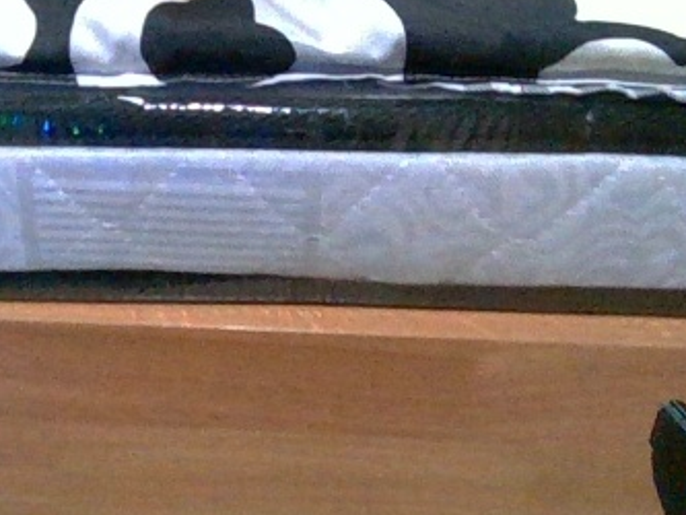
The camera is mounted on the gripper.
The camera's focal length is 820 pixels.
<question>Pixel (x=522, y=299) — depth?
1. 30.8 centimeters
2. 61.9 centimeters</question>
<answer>1</answer>
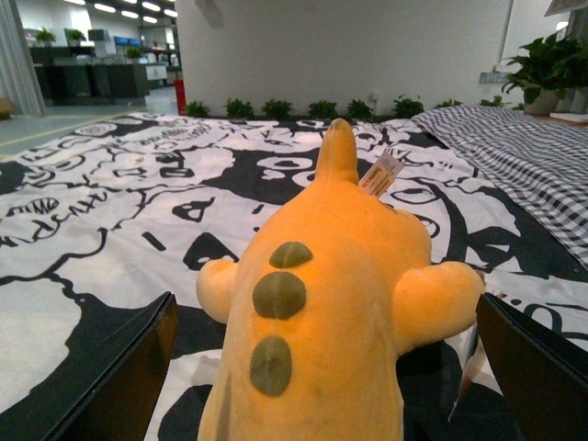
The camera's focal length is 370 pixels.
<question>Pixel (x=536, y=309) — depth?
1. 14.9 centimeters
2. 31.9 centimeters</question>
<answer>2</answer>
